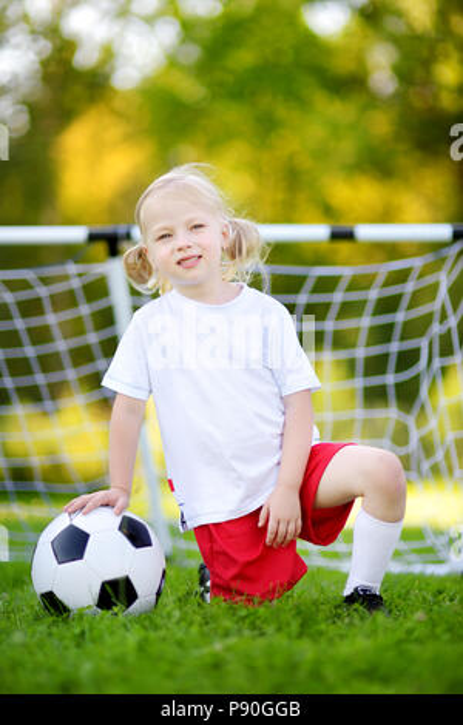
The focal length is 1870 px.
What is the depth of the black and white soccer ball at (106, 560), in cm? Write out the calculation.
Opposite edges: (31, 561), (165, 560)
True size ≈ 21.3 cm
Apparent size = sqrt((165 - 31)^2 + (561 - 560)^2) = 134 px
Distance from the camera = focal length * true size / apparent size = 1870 * 21.3 / 134 = 297.2 cm
